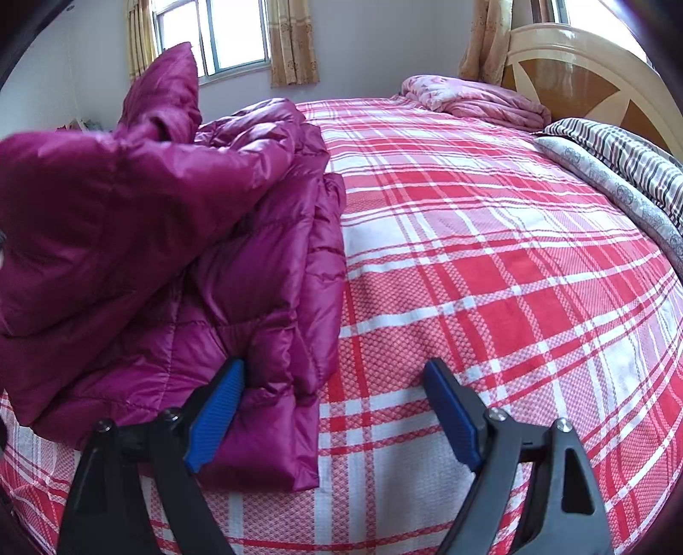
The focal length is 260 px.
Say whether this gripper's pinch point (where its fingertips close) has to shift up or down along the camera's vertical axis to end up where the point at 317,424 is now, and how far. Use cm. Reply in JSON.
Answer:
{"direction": "down", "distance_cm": 1.9}

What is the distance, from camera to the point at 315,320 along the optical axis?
120 mm

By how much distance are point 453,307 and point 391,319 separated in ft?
0.121

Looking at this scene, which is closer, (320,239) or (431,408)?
(431,408)

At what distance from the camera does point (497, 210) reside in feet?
0.686

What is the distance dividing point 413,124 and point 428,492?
0.646 metres

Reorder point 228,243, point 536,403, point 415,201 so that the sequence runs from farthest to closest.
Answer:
point 415,201, point 228,243, point 536,403

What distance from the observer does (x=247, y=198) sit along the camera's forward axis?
10.9 centimetres

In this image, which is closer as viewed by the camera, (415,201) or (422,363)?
(422,363)

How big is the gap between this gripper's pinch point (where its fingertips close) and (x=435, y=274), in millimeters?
83

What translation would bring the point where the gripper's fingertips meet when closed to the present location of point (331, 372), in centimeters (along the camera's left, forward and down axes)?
(0.2, -1.3, 0.0)

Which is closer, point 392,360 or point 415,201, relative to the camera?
point 392,360

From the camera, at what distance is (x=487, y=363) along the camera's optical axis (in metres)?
0.109

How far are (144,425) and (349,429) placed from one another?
81mm

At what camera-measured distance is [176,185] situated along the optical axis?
77 mm

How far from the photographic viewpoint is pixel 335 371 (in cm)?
11.9

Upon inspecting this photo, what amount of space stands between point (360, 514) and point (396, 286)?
12.2 centimetres

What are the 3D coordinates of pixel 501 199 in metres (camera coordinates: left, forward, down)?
(-0.181, 0.226, -0.099)

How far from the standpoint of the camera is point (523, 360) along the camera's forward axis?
0.349 ft

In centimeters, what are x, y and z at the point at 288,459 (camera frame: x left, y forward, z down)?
(1.6, 8.1, 6.1)

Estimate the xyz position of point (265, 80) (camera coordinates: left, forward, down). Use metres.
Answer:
(0.538, 1.529, -1.684)

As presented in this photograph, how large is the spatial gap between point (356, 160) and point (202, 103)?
2.204m

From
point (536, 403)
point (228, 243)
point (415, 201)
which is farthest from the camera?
point (415, 201)

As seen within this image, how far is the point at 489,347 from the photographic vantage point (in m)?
0.114

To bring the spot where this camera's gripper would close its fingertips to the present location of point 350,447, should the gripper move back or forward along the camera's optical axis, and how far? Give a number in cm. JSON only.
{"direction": "back", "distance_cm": 3.3}

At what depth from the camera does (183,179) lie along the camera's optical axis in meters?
0.078

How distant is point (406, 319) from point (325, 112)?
802 mm
